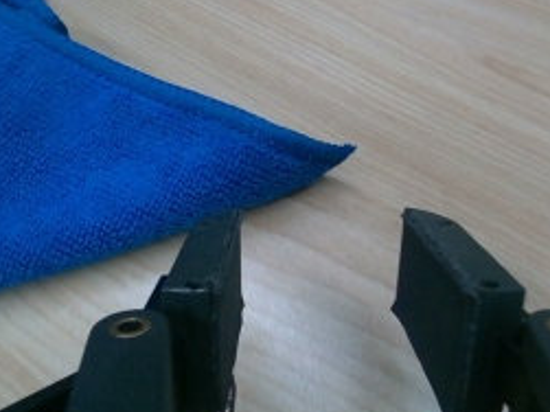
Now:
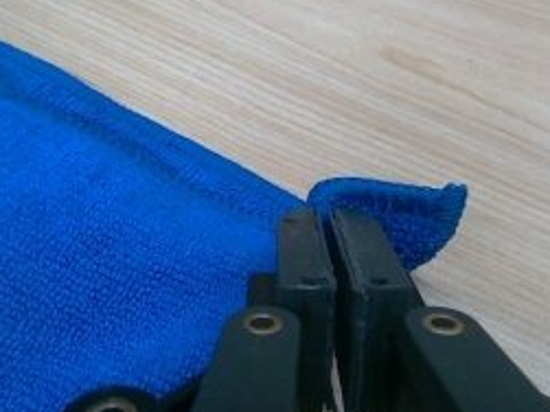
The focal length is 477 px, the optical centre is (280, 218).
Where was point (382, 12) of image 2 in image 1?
[483, 25]
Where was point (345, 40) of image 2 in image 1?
[448, 47]
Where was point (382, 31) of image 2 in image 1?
[482, 42]
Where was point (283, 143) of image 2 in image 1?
[392, 129]
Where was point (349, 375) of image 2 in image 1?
on the gripper
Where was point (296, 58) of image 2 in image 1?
[404, 59]
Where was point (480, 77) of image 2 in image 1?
out of view
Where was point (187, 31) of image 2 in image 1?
[307, 29]
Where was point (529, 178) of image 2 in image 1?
out of view
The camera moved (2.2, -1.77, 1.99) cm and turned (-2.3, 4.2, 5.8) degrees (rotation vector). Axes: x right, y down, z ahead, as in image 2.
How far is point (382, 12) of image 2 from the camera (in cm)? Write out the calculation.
Same point in image 1: (483, 25)
Lens distortion: small
With the camera's turn undone = (483, 25) rotated by (2.3, -4.2, -5.8) degrees = (425, -10)
Shift in x = 425 − 382 = 43 px
Pixels from centre = 425 − 280 = 145 px
Depth = (focal length × move right − pixels from centre × move ahead) ÷ shift = (477 × 2.2 − 145 × 1.99) ÷ 43 = (1049.4 − 288.55) ÷ 43 = 760.85 ÷ 43 = 17.7 cm
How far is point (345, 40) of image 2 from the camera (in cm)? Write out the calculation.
Same point in image 1: (448, 47)
Lens distortion: small
With the camera's turn undone = (448, 47) rotated by (2.3, -4.2, -5.8) degrees = (393, 15)
Shift in x = 393 − 345 = 48 px
Pixels from centre = 393 − 280 = 113 px
Depth = (focal length × move right − pixels from centre × move ahead) ÷ shift = (477 × 2.2 − 113 × 1.99) ÷ 48 = (1049.4 − 224.87) ÷ 48 = 824.53 ÷ 48 = 17.2 cm
